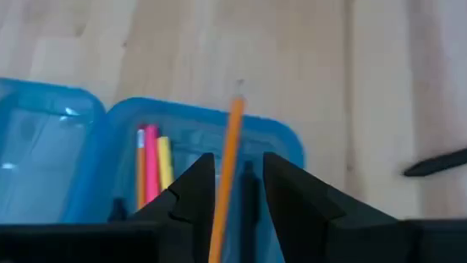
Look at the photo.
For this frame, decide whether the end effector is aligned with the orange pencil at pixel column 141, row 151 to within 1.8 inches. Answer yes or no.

no

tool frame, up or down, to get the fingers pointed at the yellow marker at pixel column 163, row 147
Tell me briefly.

Move the gripper down.

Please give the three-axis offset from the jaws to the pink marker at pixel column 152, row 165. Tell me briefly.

Travel 2.0 inches left, 1.7 inches down and 2.8 inches forward.

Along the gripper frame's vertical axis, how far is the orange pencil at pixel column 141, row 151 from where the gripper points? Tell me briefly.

Shift 1.5 inches down.

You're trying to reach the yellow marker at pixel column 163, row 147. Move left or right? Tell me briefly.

The answer is left.

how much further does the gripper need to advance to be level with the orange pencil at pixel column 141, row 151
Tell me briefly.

Close to 3.1 inches.

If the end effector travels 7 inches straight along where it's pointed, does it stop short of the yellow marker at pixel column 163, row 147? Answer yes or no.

no

